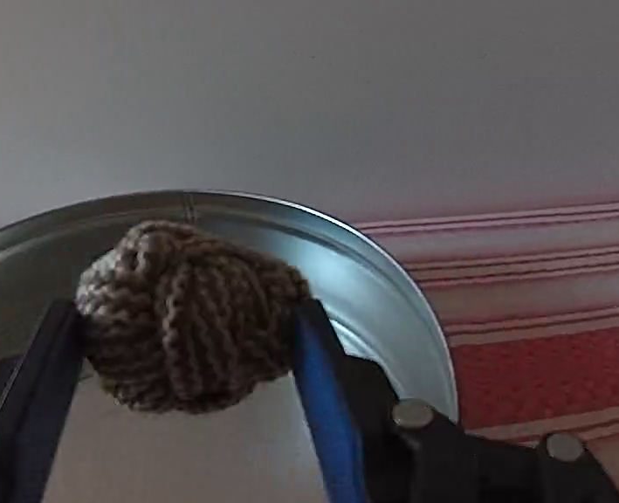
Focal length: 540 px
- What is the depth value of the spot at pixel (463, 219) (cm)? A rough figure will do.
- It's 38 cm away.
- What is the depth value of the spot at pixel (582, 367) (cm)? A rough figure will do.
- It's 26 cm away.
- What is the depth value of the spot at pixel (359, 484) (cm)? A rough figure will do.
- It's 8 cm away.
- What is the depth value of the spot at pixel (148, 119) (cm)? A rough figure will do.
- It's 35 cm away.
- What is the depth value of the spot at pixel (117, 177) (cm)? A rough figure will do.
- It's 38 cm away.
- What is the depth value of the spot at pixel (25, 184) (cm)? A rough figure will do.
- It's 39 cm away.
